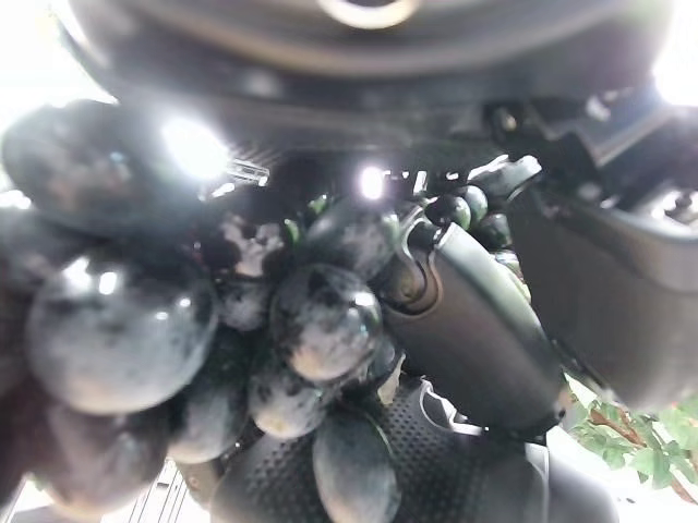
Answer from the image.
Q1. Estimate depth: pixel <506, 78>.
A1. 53 mm

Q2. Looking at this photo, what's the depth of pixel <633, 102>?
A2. 55 mm

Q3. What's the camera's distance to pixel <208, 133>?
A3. 61 mm

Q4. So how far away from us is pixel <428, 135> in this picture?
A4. 61 mm

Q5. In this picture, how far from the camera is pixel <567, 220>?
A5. 67 mm

